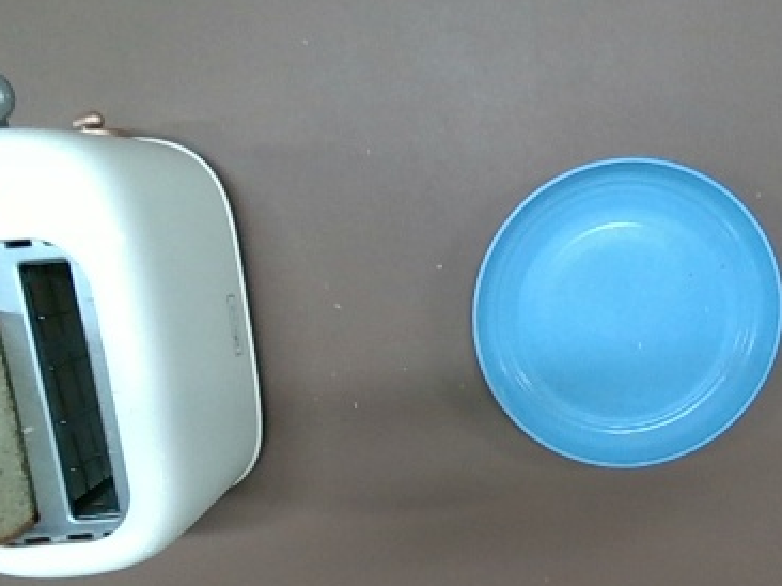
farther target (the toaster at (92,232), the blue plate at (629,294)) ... the blue plate
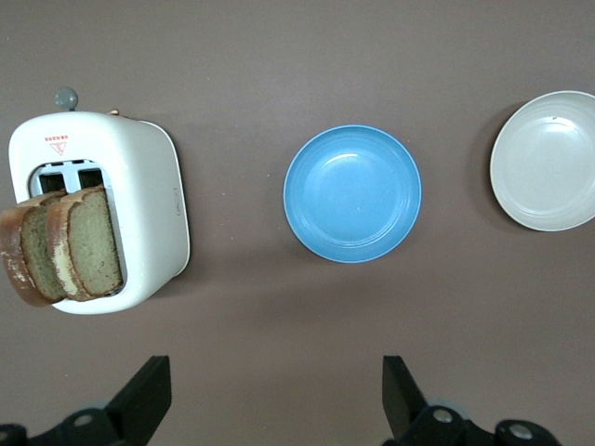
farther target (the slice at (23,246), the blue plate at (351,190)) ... the blue plate
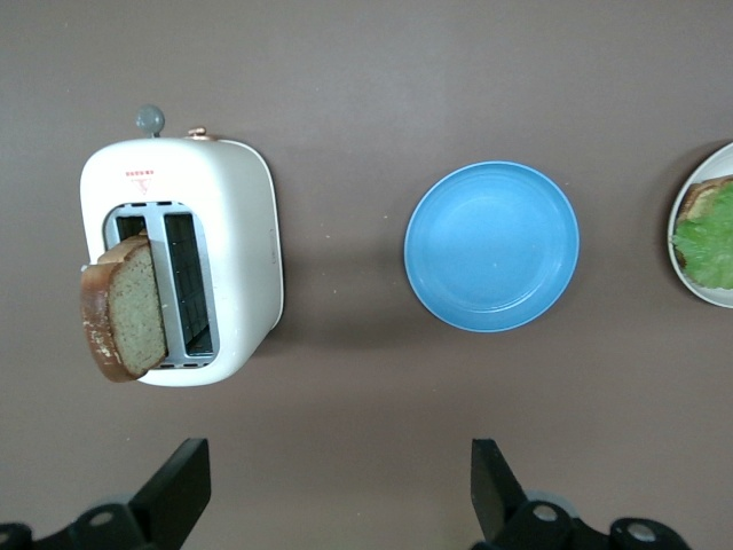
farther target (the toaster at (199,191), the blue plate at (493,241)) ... the blue plate
